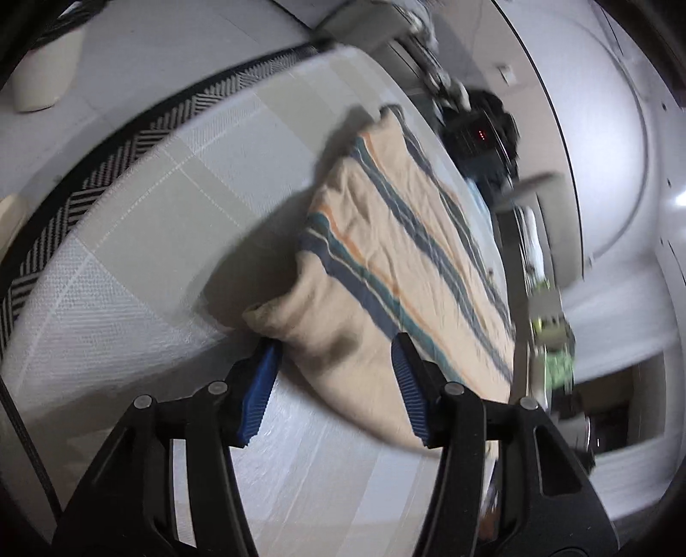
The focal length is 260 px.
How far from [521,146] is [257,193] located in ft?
9.217

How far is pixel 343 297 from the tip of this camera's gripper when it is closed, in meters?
0.026

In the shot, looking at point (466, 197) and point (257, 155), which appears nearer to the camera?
point (257, 155)

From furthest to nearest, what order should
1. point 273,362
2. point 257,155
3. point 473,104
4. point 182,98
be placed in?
point 473,104 → point 182,98 → point 257,155 → point 273,362

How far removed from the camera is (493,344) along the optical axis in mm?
395

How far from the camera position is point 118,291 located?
0.075m

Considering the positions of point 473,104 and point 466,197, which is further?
point 473,104

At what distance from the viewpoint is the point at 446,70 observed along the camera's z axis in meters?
1.439

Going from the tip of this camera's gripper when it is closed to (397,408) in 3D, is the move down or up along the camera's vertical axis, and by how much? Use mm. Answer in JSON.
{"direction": "down", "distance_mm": 56}

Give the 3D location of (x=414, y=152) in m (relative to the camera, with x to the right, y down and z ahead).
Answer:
(0.097, -0.147, 0.288)

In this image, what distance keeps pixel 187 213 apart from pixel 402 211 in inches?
7.17

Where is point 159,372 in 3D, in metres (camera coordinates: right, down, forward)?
(-0.068, 0.038, 0.080)

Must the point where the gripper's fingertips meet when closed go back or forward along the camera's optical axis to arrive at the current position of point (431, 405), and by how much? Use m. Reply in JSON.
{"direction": "back", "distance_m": 0.060}

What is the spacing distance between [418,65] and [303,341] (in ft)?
5.806

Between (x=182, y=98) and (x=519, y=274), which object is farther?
(x=519, y=274)

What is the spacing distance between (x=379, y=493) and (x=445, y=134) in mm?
1153

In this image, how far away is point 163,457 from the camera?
0.046 metres

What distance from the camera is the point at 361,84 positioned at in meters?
0.281

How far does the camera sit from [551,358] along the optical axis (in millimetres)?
511

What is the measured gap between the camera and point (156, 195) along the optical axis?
0.304 ft

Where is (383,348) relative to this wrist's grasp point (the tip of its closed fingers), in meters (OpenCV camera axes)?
(0.032, 0.013, 0.033)

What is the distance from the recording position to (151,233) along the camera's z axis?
89 mm

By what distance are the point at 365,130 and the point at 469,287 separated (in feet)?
0.819

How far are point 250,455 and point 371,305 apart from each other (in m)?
0.112

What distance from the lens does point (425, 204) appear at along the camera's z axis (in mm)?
277

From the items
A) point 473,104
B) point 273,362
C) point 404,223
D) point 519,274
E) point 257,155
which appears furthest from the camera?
point 473,104

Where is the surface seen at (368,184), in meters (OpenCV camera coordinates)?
(0.026, -0.069, 0.195)
